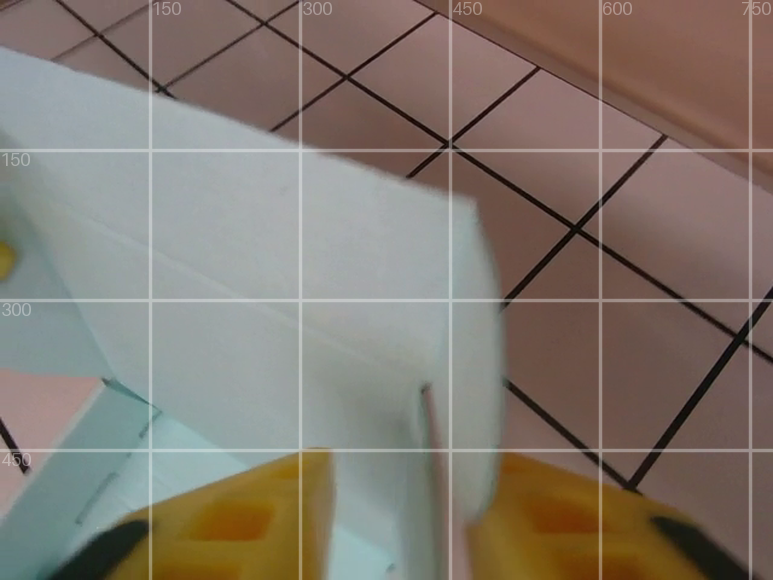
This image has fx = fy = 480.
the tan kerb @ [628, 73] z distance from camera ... 32.6 cm.
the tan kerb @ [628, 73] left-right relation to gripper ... Right.
